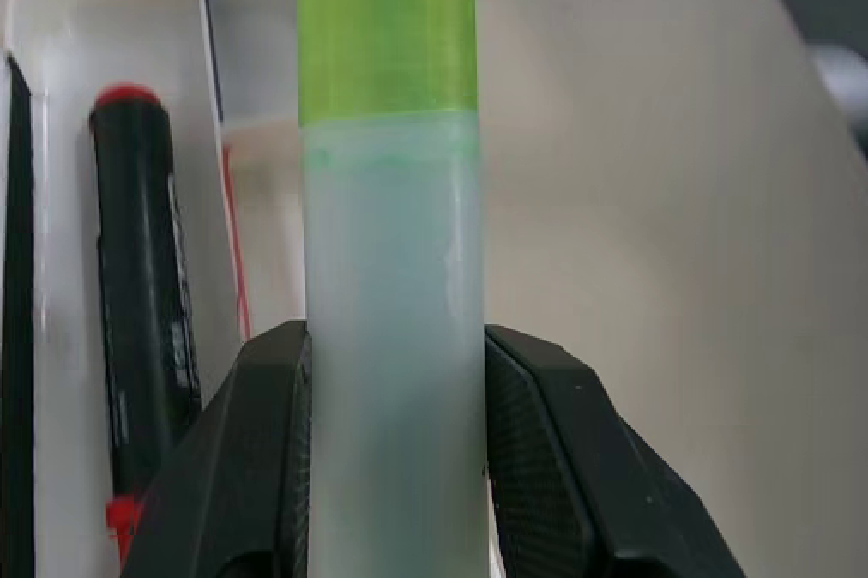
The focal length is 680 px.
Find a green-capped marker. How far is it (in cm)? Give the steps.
Pixel: (393, 232)
Opposite edges: (308, 283), (481, 278)
Span in the image = √((481 − 308)² + (283 − 278)²) = 173 px
True span ≈ 2.4 cm
Distance from the camera = focal length × true span ÷ span in the image = 680 × 2.4 ÷ 173 = 9.4 cm
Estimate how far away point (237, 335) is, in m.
0.150
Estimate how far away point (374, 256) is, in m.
0.091
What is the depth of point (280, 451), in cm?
6.6
